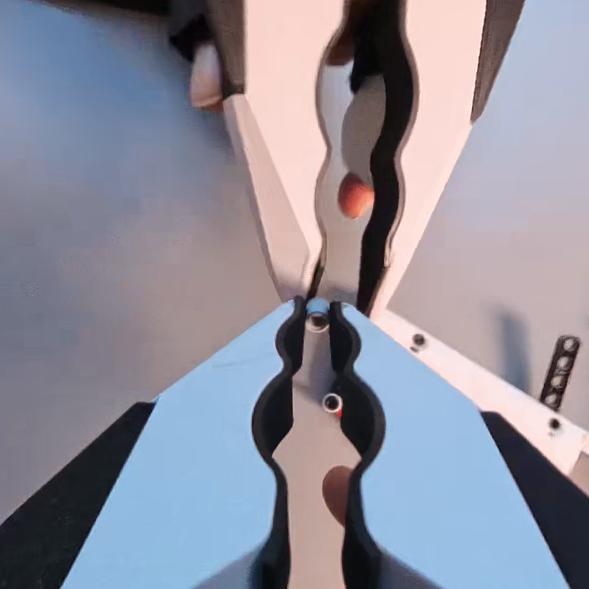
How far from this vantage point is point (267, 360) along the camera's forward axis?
107 millimetres

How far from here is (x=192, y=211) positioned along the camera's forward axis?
230 millimetres

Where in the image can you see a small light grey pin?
(315,321)

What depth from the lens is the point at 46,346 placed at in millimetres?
210

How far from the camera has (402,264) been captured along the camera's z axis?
15.8 centimetres

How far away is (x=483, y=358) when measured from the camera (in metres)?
0.226

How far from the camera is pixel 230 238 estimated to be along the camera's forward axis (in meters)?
0.228

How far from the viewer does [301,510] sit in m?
0.203
